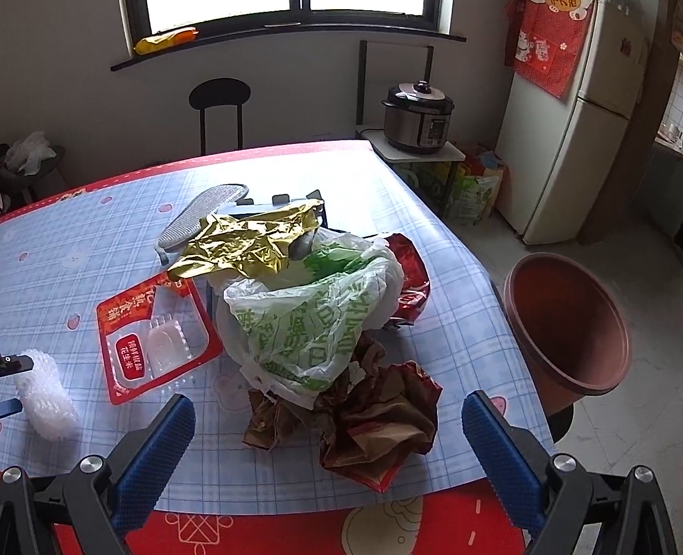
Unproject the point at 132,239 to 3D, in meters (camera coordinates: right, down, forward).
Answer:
(-0.338, -0.068, 0.460)

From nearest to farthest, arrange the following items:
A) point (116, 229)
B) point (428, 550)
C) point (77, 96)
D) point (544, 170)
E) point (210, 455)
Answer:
point (428, 550), point (210, 455), point (116, 229), point (77, 96), point (544, 170)

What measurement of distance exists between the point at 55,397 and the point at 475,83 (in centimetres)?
196.6

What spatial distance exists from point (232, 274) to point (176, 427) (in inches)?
7.36

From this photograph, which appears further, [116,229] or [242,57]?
[242,57]

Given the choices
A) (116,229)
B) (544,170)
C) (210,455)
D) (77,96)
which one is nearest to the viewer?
(210,455)

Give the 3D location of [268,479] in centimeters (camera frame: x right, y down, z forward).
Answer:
(-6.3, 17.8, 24.9)

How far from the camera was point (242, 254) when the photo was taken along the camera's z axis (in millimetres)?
280

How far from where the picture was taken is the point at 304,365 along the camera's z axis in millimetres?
229

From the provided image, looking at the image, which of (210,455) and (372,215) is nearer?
(210,455)

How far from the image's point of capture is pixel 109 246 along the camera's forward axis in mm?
450

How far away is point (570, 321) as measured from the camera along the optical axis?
1.727 ft

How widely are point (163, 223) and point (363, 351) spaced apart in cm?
40.7

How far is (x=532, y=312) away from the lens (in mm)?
556

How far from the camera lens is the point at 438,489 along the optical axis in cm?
24.2

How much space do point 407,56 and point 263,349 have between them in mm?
1564

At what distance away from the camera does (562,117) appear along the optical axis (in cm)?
110.5

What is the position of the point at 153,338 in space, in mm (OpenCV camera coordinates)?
(-195, 61, 301)

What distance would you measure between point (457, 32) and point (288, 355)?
1719mm

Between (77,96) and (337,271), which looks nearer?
(337,271)

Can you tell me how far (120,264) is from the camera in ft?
1.386

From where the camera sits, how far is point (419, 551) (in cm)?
20.5

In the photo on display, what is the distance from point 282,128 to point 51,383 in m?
1.427
